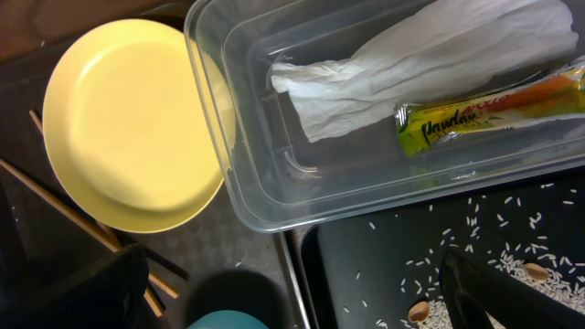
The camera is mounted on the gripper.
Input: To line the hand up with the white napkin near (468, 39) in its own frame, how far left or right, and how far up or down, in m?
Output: The alignment correction needed for the white napkin near (468, 39) in the end effector's frame is 0.126 m right and 0.064 m up.
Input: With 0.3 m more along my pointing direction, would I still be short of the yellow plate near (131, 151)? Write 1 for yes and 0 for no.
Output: 0
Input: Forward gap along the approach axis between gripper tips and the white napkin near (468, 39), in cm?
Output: Estimated 15.5 cm.
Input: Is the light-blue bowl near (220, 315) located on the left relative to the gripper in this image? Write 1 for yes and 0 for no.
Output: 1
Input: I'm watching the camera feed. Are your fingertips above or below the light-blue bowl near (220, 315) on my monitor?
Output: The fingertips appear above the light-blue bowl near (220, 315) in the image.
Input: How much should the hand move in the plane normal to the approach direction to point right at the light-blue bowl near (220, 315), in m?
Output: Move the gripper 0.065 m left and 0.171 m down.
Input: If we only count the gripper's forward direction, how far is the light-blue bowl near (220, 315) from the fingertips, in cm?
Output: 11.7 cm ahead.
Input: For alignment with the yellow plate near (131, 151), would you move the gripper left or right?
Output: Left.
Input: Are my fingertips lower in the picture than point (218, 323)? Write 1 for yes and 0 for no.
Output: 0.
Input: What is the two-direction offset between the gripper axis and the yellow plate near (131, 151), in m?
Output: To center the yellow plate near (131, 151) on the tool axis, the gripper moves 0.152 m left and 0.035 m down.
